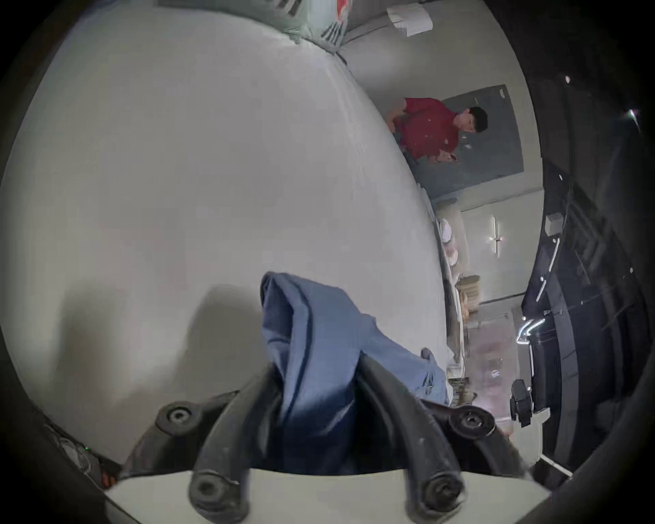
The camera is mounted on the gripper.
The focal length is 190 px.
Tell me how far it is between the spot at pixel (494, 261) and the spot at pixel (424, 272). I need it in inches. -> I'd say 169.4 in.
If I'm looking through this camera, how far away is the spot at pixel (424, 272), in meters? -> It's about 0.643 m away.
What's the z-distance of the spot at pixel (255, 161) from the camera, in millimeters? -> 149 mm or so.
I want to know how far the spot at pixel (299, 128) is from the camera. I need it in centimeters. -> The depth is 21.0 cm.
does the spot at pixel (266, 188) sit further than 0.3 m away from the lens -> Nope
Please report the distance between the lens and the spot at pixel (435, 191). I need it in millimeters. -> 2729 mm, roughly.
